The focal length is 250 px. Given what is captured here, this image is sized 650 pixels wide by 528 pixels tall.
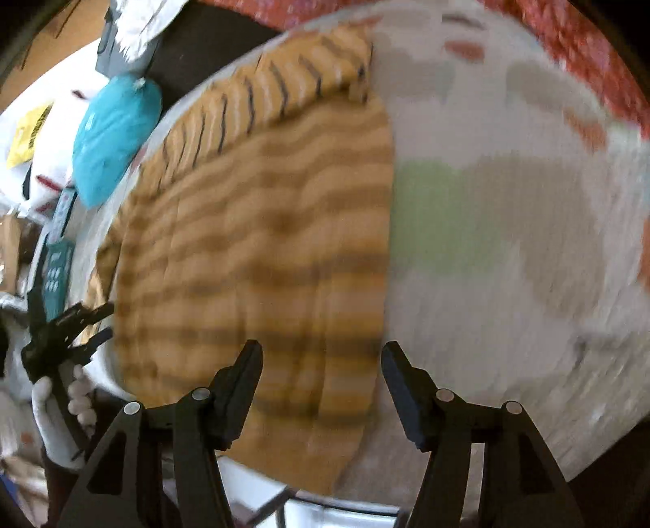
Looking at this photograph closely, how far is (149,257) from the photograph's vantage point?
0.26 meters

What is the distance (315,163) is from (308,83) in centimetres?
11.9

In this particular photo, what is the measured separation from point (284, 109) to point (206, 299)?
7.93 inches

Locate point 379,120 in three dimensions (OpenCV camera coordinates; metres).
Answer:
(0.050, -0.135, 0.176)

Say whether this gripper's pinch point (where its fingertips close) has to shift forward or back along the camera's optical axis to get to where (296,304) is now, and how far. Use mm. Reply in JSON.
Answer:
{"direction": "forward", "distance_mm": 27}

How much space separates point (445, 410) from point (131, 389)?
0.34 meters

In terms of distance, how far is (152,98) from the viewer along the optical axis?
394 millimetres

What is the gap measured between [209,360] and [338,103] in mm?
245

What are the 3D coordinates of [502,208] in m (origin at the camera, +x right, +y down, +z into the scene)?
(0.119, -0.047, 0.127)

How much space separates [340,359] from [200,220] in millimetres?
184

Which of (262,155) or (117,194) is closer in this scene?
(262,155)

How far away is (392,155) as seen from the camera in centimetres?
16.8

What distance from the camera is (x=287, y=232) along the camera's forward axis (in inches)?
6.61

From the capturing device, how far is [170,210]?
0.26 m

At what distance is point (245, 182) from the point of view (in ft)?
0.65

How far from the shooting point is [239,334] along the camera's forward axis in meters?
0.16

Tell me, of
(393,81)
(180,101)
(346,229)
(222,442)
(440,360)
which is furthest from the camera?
(180,101)

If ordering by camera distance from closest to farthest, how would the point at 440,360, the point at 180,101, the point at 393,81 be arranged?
the point at 440,360, the point at 393,81, the point at 180,101

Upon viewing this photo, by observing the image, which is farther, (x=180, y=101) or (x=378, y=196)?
(x=180, y=101)

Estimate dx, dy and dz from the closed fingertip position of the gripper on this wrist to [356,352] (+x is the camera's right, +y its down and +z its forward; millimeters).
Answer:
(19, 4, 6)

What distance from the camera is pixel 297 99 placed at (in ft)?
0.68

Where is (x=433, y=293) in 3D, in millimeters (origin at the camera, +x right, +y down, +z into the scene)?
(65, 8, 135)

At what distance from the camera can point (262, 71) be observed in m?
0.25

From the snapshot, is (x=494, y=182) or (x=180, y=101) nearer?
(x=494, y=182)

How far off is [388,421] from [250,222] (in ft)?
0.55

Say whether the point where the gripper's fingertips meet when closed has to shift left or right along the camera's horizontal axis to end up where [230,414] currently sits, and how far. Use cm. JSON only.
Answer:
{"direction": "left", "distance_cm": 3.0}

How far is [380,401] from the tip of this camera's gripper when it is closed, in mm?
49
